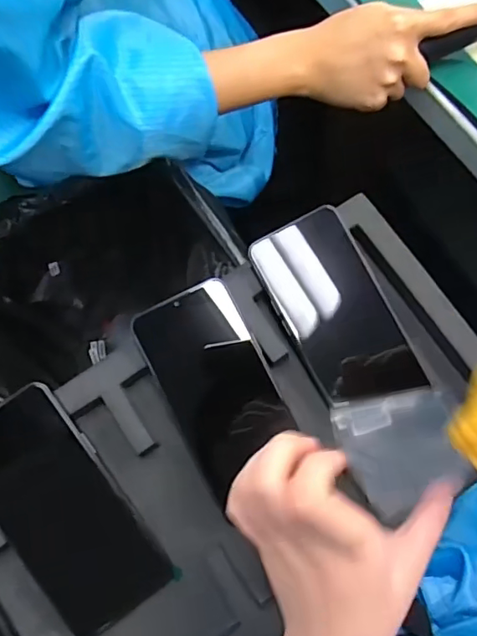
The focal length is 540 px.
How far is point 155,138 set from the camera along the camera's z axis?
1.468 ft

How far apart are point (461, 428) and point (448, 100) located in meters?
0.337

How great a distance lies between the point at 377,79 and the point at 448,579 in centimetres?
40.6

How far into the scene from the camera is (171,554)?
37.8 cm

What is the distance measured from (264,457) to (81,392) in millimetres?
179

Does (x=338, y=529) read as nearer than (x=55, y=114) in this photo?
Yes

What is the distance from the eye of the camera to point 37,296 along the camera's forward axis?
0.664 meters

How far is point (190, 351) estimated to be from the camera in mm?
775

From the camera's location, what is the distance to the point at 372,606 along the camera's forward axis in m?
0.255

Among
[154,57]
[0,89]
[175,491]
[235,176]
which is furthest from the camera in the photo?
[235,176]

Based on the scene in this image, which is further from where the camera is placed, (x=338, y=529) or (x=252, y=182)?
(x=252, y=182)

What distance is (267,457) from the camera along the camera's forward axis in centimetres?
25.9

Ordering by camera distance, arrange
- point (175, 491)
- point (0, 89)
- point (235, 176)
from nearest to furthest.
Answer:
point (0, 89) → point (175, 491) → point (235, 176)

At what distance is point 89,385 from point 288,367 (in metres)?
0.145

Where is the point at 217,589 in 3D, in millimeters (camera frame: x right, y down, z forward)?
(-14, 186, 365)

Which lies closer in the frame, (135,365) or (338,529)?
(338,529)

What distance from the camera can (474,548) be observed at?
1.378 feet

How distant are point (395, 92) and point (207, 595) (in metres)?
0.418

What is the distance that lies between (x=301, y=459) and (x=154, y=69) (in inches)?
12.86

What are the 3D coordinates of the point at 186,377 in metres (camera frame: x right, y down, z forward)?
(-0.074, 0.086, 0.770)

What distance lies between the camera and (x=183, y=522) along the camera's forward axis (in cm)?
38.3

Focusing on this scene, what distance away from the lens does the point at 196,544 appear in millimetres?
377

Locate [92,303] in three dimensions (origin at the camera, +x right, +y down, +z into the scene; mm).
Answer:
(-202, -19, 759)
